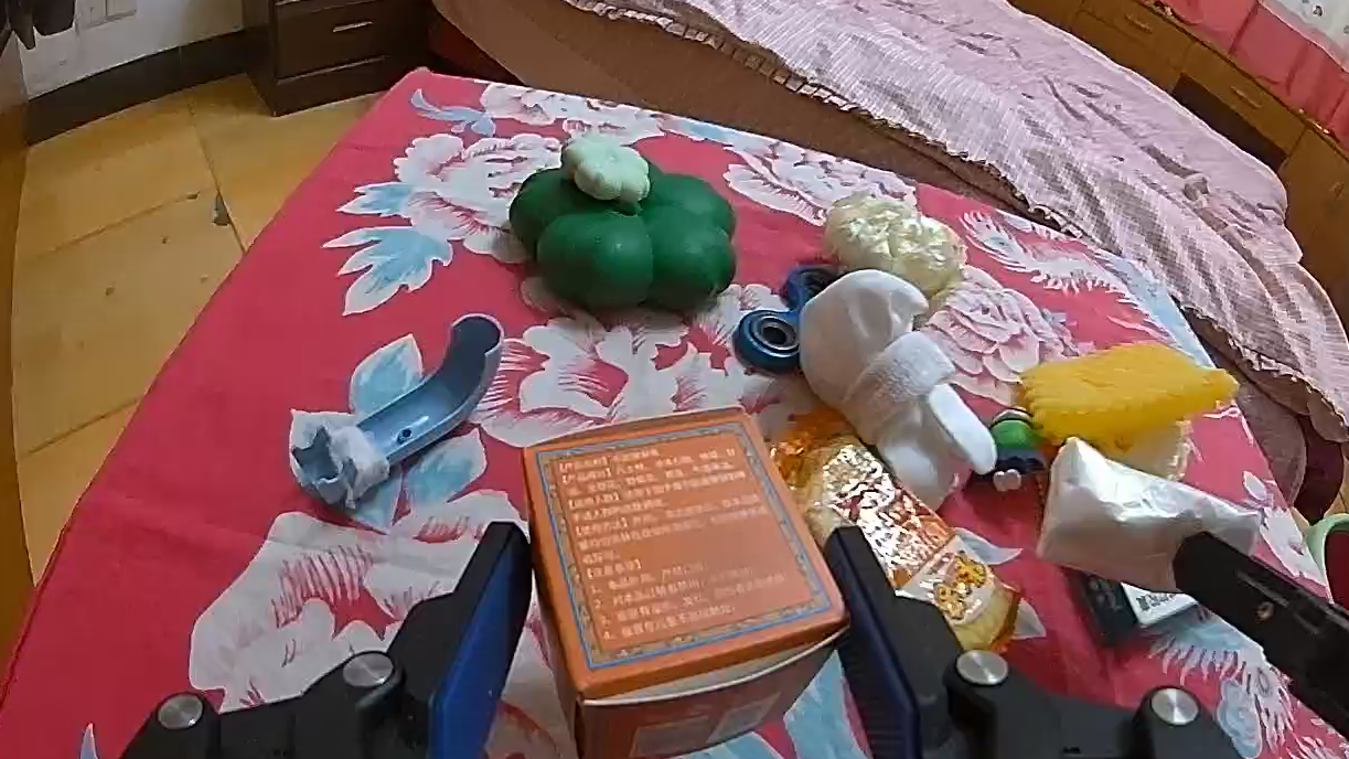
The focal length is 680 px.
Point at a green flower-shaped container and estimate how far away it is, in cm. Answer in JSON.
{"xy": [625, 237], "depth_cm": 25.1}
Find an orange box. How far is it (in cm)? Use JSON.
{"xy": [681, 552], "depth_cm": 10.5}
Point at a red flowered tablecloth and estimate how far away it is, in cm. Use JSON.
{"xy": [250, 574], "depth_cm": 15.4}
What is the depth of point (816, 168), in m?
0.40
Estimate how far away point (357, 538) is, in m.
0.17
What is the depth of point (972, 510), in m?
0.23
